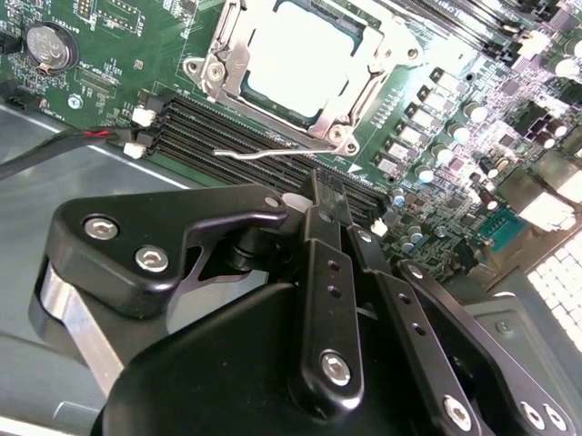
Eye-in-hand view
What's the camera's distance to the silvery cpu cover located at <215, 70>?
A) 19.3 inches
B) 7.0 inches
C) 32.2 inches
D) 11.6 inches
B) 7.0 inches

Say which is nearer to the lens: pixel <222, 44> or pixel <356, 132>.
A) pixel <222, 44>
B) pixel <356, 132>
A) pixel <222, 44>

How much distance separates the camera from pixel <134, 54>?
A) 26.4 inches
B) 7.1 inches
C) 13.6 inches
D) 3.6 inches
B) 7.1 inches

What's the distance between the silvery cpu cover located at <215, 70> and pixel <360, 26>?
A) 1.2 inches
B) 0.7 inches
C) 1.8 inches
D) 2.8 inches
D) 2.8 inches

